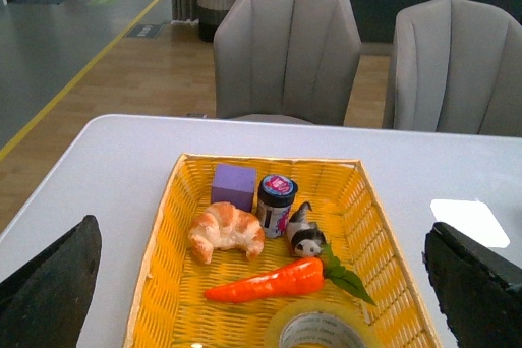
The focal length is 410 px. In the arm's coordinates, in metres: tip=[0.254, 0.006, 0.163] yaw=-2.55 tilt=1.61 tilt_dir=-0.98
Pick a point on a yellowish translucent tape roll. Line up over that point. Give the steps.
Yellowish translucent tape roll: at (325, 347)
Going straight down, the gripper lands: below the picture
Offset right in the picture ≈ 0.109 m
Offset up in the picture ≈ 0.198 m
Picture right, in the arm's axes = (cos(yaw), sin(yaw)) = (cos(-2.55), sin(-2.55)) = (-0.830, -0.558)
Picture up, in the arm's axes = (-sin(yaw), cos(yaw)) = (0.558, -0.830)
Move = offset right * picture right + offset up * picture up = 0.109 * (-0.830, -0.558) + 0.198 * (0.558, -0.830) = (0.020, -0.225) m
Target = tip + move = (0.254, 0.006) + (0.020, -0.225) = (0.274, -0.219) m
Length of the move = sqrt(0.020^2 + (-0.225)^2) = 0.226 m
Lined up before the move (within 0.02 m)? 0.226 >= 0.02, so no
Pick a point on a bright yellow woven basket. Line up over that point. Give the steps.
Bright yellow woven basket: at (152, 305)
Going straight down, the gripper lands: below the picture
Offset right in the picture ≈ -0.072 m
Offset up in the picture ≈ 0.207 m
Picture right, in the arm's axes = (cos(yaw), sin(yaw)) = (cos(-2.55), sin(-2.55)) = (-0.830, -0.558)
Picture up, in the arm's axes = (-sin(yaw), cos(yaw)) = (0.558, -0.830)
Move = offset right * picture right + offset up * picture up = -0.072 * (-0.830, -0.558) + 0.207 * (0.558, -0.830) = (0.175, -0.132) m
Target = tip + move = (0.254, 0.006) + (0.175, -0.132) = (0.429, -0.126) m
Length of the move = sqrt(0.175^2 + (-0.132)^2) = 0.219 m
Lined up before the move (within 0.02 m)? 0.219 >= 0.02, so no
